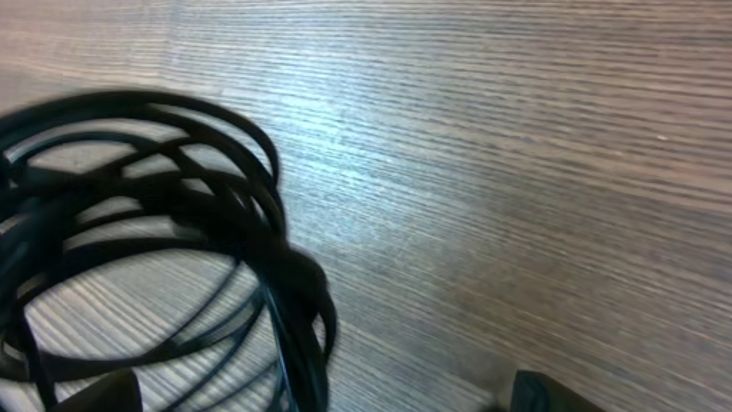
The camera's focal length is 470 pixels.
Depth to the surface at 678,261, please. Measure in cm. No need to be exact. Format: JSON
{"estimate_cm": 15}

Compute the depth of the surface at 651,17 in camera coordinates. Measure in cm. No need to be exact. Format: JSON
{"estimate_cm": 17}

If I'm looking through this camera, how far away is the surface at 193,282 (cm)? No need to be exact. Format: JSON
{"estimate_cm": 25}

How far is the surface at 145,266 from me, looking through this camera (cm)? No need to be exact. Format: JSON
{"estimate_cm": 27}

